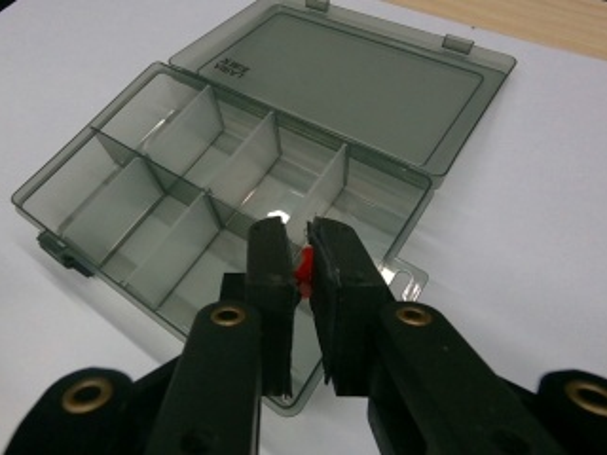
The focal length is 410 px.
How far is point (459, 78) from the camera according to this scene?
28.9cm

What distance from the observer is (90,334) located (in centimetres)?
22.1

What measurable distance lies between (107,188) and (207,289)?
7.9 centimetres

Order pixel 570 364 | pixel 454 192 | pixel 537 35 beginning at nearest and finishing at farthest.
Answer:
pixel 570 364
pixel 454 192
pixel 537 35

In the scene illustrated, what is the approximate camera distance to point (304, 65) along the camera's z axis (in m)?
0.308

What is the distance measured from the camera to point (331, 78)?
0.299 meters

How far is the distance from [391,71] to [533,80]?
9.3cm

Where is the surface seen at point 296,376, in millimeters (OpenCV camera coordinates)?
(-4, 75, 207)

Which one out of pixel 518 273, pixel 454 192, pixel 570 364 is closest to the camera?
pixel 570 364

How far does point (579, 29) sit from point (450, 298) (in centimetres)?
25.0

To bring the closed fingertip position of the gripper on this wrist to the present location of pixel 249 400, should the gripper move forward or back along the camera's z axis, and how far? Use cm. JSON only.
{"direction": "back", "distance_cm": 6.3}

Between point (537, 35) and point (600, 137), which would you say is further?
point (537, 35)

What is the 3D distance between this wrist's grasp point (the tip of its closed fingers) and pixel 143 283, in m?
0.121

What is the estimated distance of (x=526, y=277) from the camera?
226mm

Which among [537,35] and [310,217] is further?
[537,35]

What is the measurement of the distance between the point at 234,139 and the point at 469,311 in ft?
0.589

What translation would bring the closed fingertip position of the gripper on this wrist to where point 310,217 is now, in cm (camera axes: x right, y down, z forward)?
(0.5, -1.2, 11.4)

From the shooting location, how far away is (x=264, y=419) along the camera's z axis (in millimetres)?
198

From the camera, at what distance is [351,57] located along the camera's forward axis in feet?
1.012

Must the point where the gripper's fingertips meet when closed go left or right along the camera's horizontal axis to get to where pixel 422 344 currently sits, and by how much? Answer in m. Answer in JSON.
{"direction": "right", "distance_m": 0.019}

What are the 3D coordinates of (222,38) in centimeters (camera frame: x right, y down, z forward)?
(-6.6, -15.3, 32.9)

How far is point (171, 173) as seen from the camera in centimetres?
22.2

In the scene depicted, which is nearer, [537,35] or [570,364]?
[570,364]

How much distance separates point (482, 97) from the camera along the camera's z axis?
0.908ft

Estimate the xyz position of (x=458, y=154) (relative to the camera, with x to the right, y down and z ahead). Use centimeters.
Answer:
(8.6, -4.1, 24.1)

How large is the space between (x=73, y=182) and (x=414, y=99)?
0.754ft

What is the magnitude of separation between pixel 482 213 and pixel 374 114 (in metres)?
0.093
